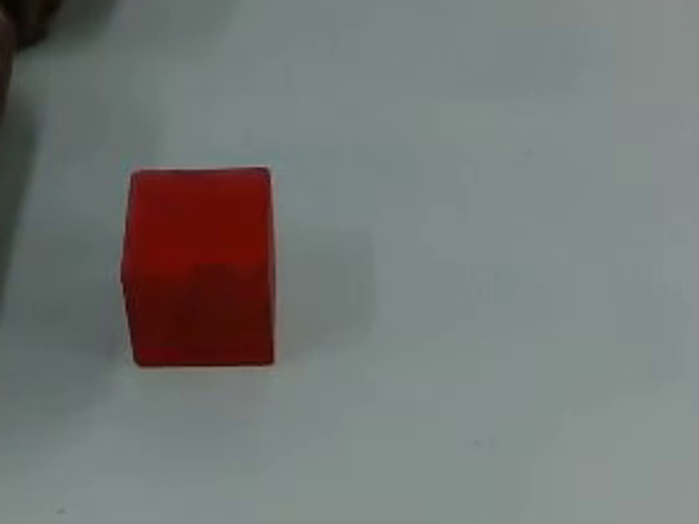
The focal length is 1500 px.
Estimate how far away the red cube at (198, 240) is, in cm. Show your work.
True size ≈ 6.6 cm
Endpoints: (198, 170), (198, 365)
Size in pixels = 365 − 170 = 195 px
Depth = focal length × true size ÷ size in pixels = 1500 × 6.6 ÷ 195 = 50.8 cm
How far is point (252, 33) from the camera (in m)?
0.643
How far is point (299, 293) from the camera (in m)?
0.541
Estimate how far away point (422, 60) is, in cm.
62.6
